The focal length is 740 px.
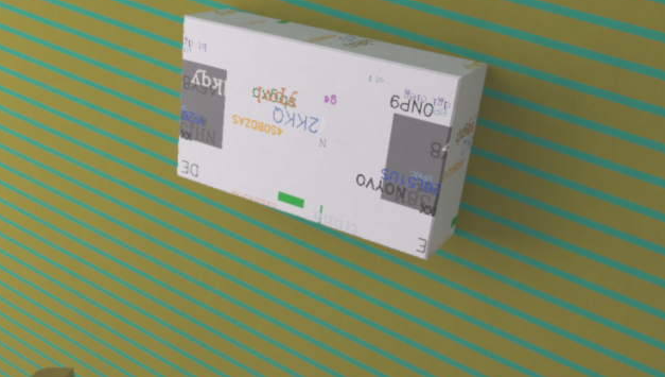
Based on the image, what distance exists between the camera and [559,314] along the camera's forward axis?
11.44 inches

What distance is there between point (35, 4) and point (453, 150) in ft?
0.779

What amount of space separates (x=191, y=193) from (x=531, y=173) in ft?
0.543

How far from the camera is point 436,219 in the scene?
0.892ft

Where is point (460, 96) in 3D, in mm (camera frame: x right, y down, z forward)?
(44, -31, 255)

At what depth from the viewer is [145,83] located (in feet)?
1.167

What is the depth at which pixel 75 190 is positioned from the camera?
0.401 metres

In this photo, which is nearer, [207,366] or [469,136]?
[469,136]

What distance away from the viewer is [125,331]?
0.414 metres

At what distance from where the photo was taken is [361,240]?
324 millimetres

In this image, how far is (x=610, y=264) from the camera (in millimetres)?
276

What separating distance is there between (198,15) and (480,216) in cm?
13.8

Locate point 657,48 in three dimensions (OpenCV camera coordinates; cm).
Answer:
(10.7, -4.6, 24.8)

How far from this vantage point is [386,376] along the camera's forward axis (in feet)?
1.109

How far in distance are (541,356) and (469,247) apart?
5.1cm

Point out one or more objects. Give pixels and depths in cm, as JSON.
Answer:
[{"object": "box", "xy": [329, 125], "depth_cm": 27.8}]
